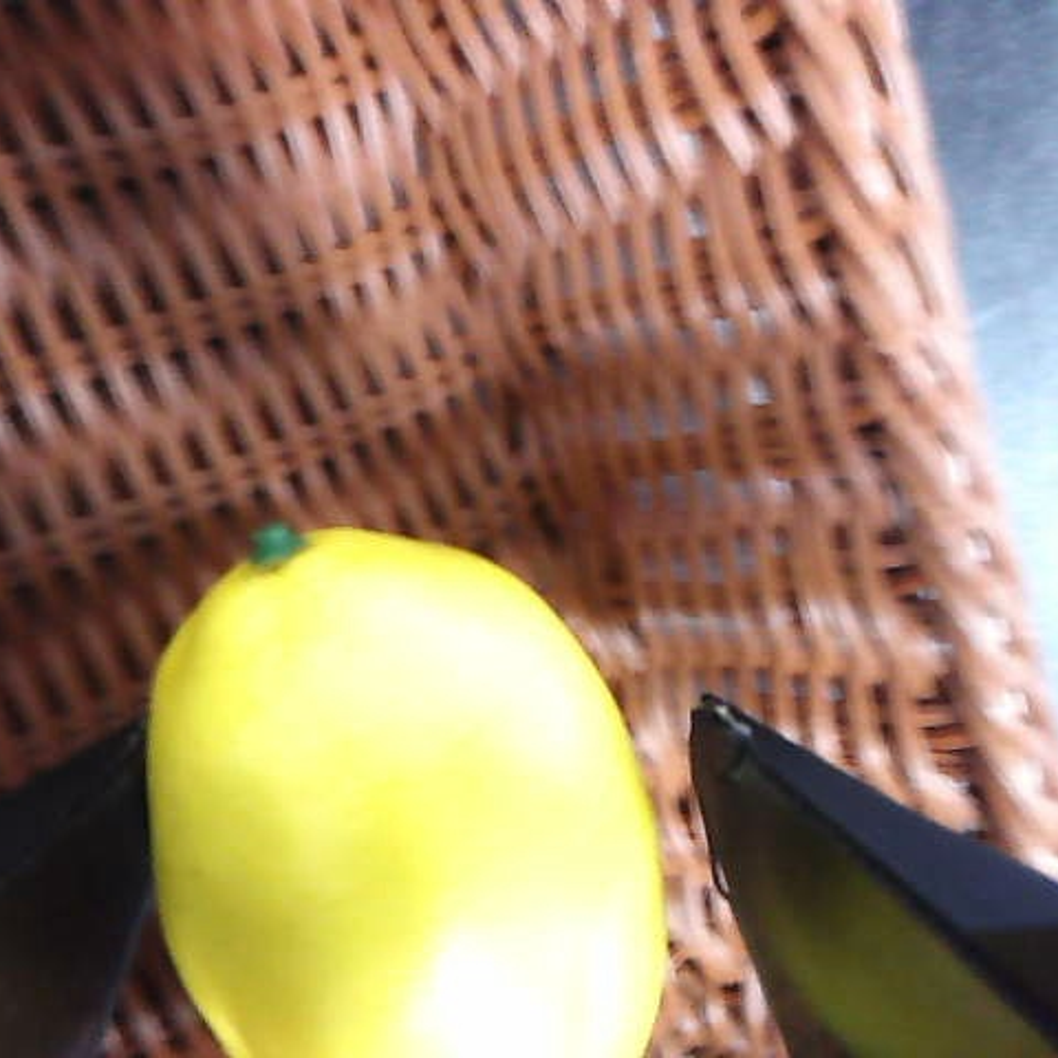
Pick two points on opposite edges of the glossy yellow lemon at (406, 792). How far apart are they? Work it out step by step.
True span ≈ 5.4 cm
Edge pixels: (150, 792), (644, 792)
Span in pixels = 644 − 150 = 494 px
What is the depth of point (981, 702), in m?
0.126
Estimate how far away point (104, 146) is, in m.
0.128
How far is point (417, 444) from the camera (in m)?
0.149
